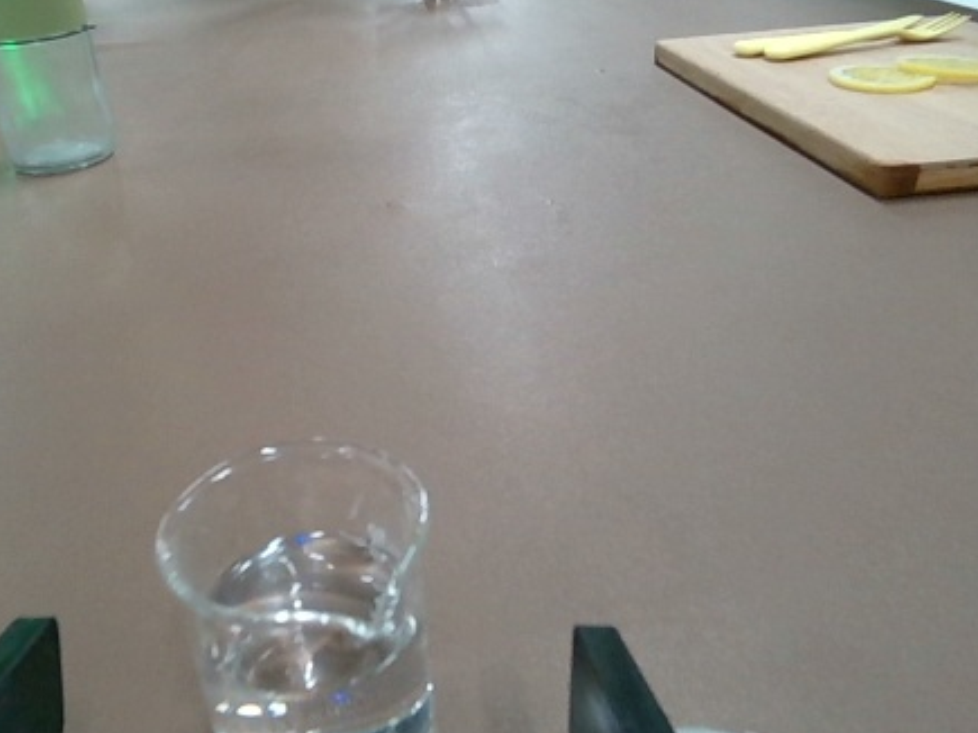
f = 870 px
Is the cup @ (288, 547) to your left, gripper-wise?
yes
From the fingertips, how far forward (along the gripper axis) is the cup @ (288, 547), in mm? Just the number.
52
